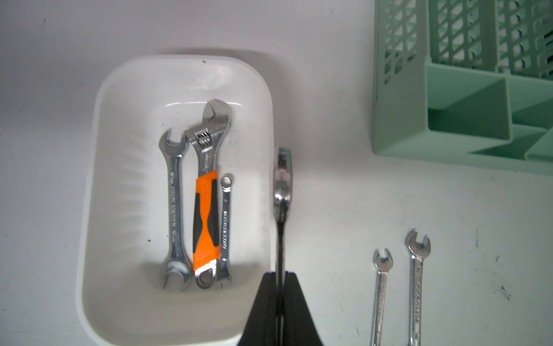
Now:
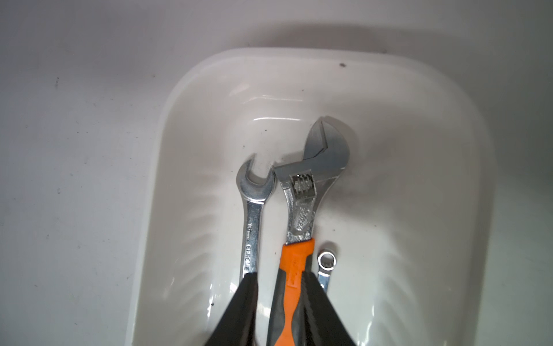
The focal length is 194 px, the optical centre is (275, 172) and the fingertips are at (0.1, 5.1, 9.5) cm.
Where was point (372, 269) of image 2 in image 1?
[254, 182]
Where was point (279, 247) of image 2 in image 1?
[194, 182]
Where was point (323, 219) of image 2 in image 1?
[221, 160]
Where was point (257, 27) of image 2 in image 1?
[162, 48]
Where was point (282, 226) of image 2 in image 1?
[195, 170]
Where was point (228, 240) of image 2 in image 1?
[156, 191]
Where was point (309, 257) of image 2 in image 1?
[214, 182]
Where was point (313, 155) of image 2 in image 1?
[207, 120]
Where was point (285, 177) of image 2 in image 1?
[192, 135]
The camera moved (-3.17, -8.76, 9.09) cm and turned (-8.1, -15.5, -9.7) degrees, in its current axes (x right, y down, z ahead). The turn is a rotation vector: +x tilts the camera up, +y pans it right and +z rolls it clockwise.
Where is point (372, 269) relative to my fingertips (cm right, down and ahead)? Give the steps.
Same point in image 1: (254, 182)
Lens distortion: small
Corrected for the turn = (254, 182) rotated by (8.1, 15.5, 9.7) degrees = (308, 155)
Parallax in y = 155 - 269 = -114 px
Pixels from centre = 155 - 172 = -17 px
Depth = (focal length × move down - pixels from centre × move ahead) / parallax = (194 × (-8.76) - (-17) × 9.09) / (-114) = (-1699.44 - (-154.53)) / (-114) = -1544.91 / (-114) = 13.6 cm
Right of the camera ≈ 6.9 cm
Down from the camera ≈ 6.3 cm
From the fingertips = (right, down, depth) - fingertips = (6.9, 6.3, 13.6) - (0.1, 5.1, 9.5) = (6.8, 1.2, 4.1) cm
Would the fingertips close on that exact spot? no
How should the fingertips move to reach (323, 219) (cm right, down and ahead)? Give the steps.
Same point in image 1: (221, 160)
Lens distortion: small
Corrected for the turn = (221, 160) rotated by (8.1, 15.5, 9.7) degrees = (279, 128)
Parallax in y = 128 - 219 = -91 px
Pixels from centre = 128 - 172 = -44 px
Depth = (focal length × move down - pixels from centre × move ahead) / parallax = (194 × (-8.76) - (-44) × 9.09) / (-91) = (-1699.44 - (-399.96)) / (-91) = -1299.48 / (-91) = 14.3 cm
Right of the camera ≈ 3.5 cm
Down from the camera ≈ 3.2 cm
From the fingertips = (right, down, depth) - fingertips = (3.5, 3.2, 14.3) - (0.1, 5.1, 9.5) = (3.4, -1.9, 4.8) cm
Would the fingertips close on that exact spot? no
